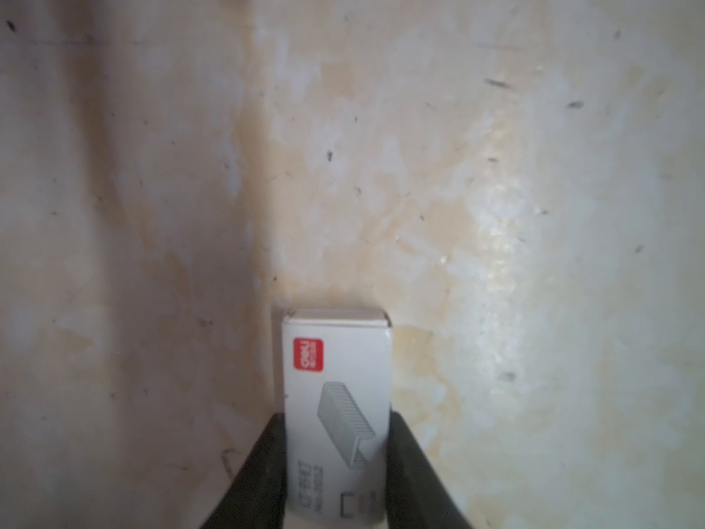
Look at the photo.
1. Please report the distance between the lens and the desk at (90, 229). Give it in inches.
3.7
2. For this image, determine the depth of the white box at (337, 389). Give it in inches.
3.2
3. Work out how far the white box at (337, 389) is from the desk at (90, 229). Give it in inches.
3.7
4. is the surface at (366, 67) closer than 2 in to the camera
nope
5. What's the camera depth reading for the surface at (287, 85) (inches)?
3.3
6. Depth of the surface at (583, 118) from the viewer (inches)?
3.4
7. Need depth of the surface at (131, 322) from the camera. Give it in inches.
3.8
